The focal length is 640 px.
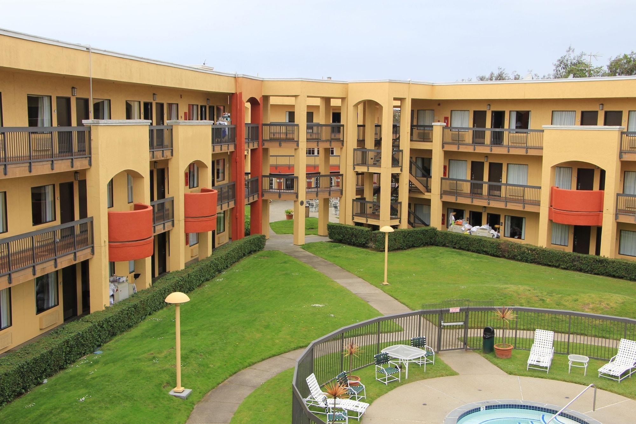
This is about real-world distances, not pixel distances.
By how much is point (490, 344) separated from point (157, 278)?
17.0 m

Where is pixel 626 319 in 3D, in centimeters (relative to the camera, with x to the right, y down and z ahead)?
(1084, 378, 2261)

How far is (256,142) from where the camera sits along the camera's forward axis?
4003 centimetres

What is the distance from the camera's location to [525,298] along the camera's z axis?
91.8ft

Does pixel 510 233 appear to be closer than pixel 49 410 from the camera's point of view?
No

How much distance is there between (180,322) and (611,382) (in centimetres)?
1531

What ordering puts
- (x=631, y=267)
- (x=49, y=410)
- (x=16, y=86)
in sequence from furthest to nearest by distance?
(x=631, y=267) → (x=16, y=86) → (x=49, y=410)

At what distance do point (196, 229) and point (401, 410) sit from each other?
16166mm

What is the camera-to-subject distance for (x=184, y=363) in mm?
20250

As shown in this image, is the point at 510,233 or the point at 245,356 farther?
the point at 510,233

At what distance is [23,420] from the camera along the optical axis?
1658cm

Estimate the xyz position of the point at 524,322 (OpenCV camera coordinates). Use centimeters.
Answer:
(824, 442, 2572)

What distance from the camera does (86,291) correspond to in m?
26.3

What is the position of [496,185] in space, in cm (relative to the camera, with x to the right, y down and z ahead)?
(1129, -167, 4069)

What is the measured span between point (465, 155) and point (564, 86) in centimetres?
841

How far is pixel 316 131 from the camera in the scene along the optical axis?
42.2 meters

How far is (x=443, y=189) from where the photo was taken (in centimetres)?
4331

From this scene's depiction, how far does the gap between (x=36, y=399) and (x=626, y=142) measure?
30.4 meters

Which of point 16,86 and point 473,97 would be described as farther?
point 473,97

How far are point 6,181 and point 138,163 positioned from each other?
5609 millimetres

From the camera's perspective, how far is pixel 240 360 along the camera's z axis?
21.4 m

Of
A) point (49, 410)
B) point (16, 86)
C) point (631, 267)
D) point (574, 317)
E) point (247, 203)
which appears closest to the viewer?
point (49, 410)

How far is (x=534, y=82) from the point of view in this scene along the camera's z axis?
127ft
